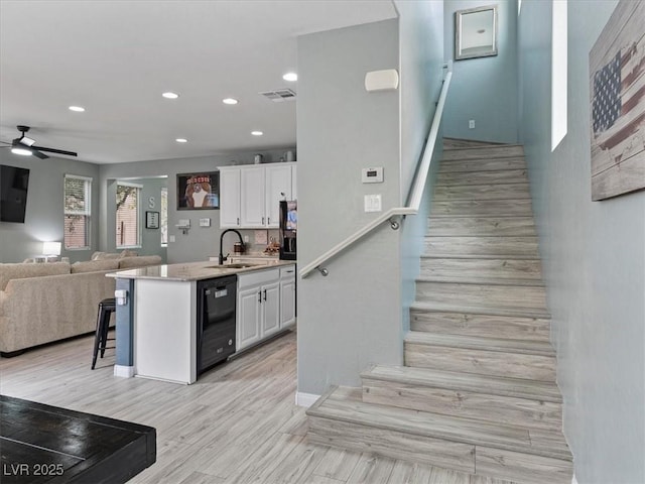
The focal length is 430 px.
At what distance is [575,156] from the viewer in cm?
196

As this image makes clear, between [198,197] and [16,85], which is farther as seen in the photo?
[198,197]

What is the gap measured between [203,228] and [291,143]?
233 centimetres

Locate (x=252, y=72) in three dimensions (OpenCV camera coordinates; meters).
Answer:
(-0.60, -1.45, 3.69)

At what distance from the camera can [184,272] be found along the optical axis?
393 centimetres

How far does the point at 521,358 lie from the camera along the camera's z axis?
8.55 feet

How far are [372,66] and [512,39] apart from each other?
14.6 ft

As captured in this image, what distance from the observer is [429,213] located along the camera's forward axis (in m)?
4.21

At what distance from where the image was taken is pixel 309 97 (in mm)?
2996

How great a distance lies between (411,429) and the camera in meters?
2.32

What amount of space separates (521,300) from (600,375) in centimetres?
156

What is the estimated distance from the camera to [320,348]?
2.98 metres

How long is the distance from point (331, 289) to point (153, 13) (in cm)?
208

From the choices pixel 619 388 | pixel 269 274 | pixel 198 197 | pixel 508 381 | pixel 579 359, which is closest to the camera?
pixel 619 388

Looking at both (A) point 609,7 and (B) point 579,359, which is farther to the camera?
(B) point 579,359

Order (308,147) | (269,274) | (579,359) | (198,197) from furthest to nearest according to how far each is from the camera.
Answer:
(198,197)
(269,274)
(308,147)
(579,359)

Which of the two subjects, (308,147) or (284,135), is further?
(284,135)

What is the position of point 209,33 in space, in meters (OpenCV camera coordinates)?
(-0.78, -1.42, 2.96)

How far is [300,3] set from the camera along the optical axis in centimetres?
257

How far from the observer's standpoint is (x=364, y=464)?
2.30 m

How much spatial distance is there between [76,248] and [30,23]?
20.6 feet

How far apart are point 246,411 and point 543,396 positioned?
6.17 feet

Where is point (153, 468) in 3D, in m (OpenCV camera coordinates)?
(-0.89, 1.19, 2.28)
